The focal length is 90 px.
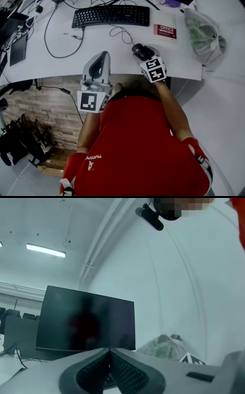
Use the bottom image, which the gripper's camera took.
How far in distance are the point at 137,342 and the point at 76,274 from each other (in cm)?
347.4

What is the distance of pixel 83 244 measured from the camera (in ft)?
7.986

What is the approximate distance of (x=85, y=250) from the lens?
260.7cm

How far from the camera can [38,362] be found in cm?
28.2

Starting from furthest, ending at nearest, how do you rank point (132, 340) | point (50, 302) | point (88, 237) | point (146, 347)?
point (88, 237), point (132, 340), point (146, 347), point (50, 302)

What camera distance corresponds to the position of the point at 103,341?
47.3cm

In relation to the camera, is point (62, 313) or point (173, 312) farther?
point (173, 312)

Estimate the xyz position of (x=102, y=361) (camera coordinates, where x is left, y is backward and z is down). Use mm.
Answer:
(19, -77, 70)

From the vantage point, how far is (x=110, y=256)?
2083 millimetres

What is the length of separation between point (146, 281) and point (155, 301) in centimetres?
26.6

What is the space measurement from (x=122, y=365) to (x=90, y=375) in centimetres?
3.2

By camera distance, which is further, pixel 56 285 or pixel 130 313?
pixel 56 285

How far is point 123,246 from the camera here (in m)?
1.596

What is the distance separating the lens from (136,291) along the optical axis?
3.482 ft

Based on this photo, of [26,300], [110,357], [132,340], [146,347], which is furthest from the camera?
[26,300]

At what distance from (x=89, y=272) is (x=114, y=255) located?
160.7 centimetres

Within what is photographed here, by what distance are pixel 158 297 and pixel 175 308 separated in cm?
18.7

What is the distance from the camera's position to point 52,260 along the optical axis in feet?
8.037

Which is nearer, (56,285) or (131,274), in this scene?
(131,274)

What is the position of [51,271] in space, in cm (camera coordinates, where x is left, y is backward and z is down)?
(274.8, -268.7, -105.4)

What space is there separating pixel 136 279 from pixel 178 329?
732 millimetres

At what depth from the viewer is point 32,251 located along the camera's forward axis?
6.334ft

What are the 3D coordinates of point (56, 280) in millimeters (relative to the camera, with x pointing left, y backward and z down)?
(2634, -2890, -691)
